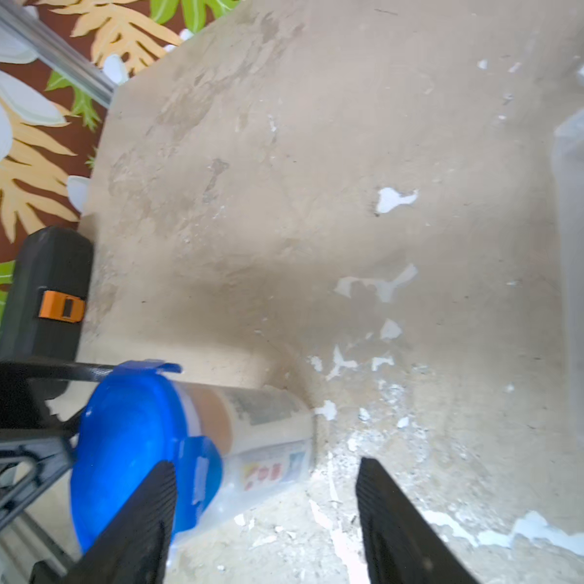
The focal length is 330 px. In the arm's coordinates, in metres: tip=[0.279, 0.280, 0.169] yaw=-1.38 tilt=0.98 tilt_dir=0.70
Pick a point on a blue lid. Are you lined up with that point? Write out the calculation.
Blue lid: at (134, 424)
Where the gripper would land, going straight down: (406, 445)
Offset right in the picture ≈ -0.084 m
Offset up in the picture ≈ 0.012 m
Picture right, in the arm's axes = (cos(yaw), sin(yaw)) = (cos(-1.38), sin(-1.38)) = (0.190, -0.982)
Picture up, in the arm's axes = (-sin(yaw), cos(yaw)) = (0.982, 0.190)
Move = offset right × picture right + offset up × picture up = -0.084 × (0.190, -0.982) + 0.012 × (0.982, 0.190) = (-0.004, 0.085) m
Target = tip + move = (0.279, 0.280) + (-0.004, 0.085) = (0.275, 0.365) m
Length of the move = √((-0.004)² + 0.085²) = 0.085 m
Lined up (within 0.02 m)? 0.085 ≥ 0.02, so no
